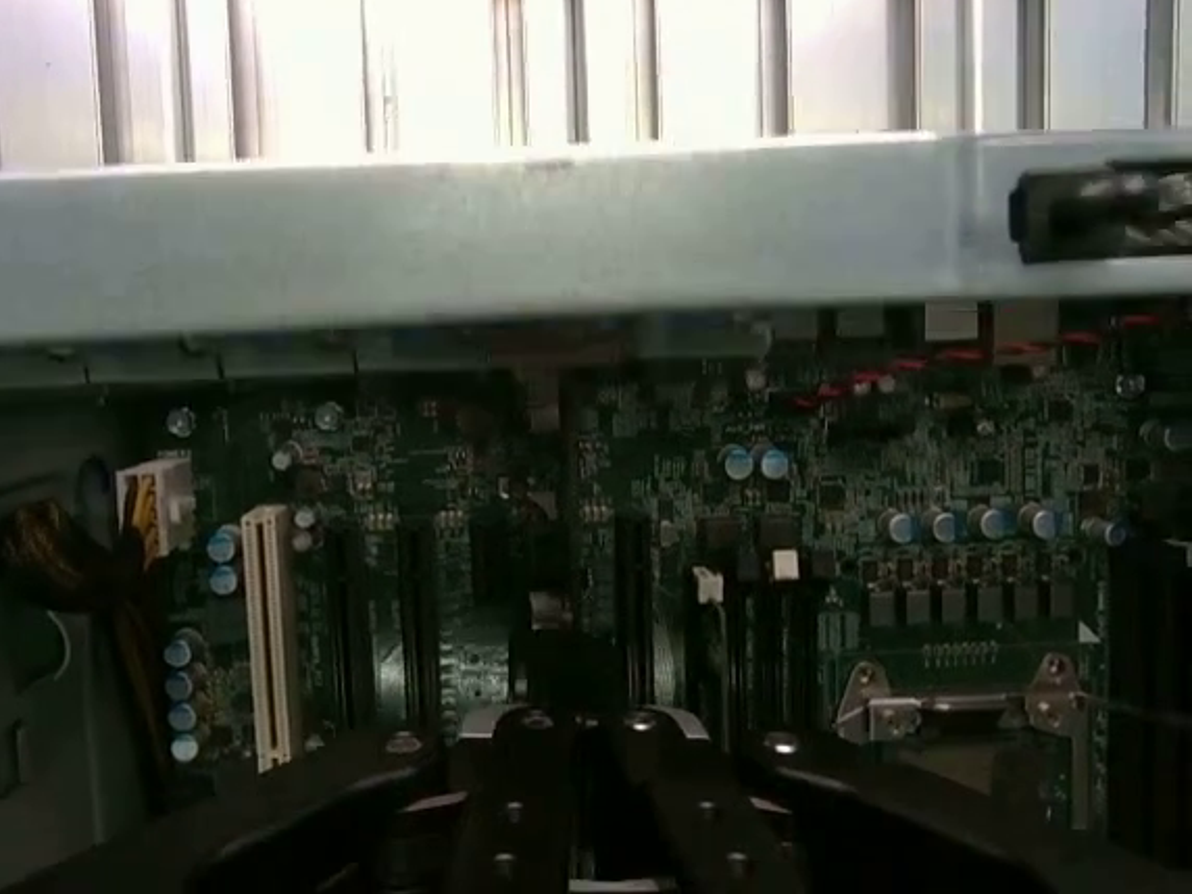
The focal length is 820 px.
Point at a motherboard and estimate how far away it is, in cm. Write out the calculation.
Pixel: (842, 519)
Edge pixels: (197, 524), (1107, 567)
Span in pixels = sqrt((1107 - 197)^2 + (567 - 524)^2) = 911 px
Actual span ≈ 26.3 cm
Depth = focal length * actual span / span in pixels = 820 * 26.3 / 911 = 23.7 cm
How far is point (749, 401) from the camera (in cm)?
23.2
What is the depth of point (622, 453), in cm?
23.3
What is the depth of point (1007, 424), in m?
0.234
